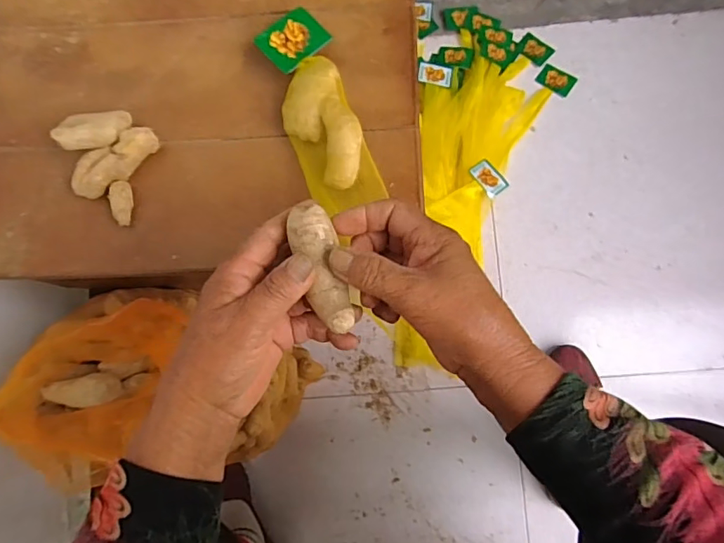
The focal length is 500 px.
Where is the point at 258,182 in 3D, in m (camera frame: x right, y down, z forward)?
(-0.090, -0.077, 0.438)

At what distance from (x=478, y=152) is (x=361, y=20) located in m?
0.414

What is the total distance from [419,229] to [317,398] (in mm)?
556

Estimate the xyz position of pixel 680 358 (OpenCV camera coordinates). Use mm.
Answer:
(503, 139, 770)

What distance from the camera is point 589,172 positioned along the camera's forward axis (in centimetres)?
82.9

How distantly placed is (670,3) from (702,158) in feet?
0.903

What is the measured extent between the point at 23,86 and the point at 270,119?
0.227 m

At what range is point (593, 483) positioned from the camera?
0.842 feet

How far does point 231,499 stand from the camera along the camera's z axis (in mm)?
713

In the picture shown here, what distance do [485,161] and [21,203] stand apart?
0.623 metres

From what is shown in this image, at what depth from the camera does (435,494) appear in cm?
75.3

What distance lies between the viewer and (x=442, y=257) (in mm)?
285

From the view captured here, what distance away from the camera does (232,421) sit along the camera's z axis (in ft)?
0.977

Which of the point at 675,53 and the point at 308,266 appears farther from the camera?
the point at 675,53

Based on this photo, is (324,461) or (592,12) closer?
(324,461)

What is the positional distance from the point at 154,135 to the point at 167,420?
0.265 m

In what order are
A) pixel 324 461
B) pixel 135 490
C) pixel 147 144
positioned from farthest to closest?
pixel 324 461, pixel 147 144, pixel 135 490

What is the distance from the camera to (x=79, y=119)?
42.1 cm

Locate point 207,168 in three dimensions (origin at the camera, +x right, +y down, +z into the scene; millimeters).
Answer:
(-133, -88, 436)

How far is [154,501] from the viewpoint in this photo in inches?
10.58

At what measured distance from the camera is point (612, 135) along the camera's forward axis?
844 millimetres

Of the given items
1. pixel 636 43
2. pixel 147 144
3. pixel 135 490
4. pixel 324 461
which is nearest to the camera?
pixel 135 490

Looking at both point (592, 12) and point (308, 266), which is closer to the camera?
point (308, 266)
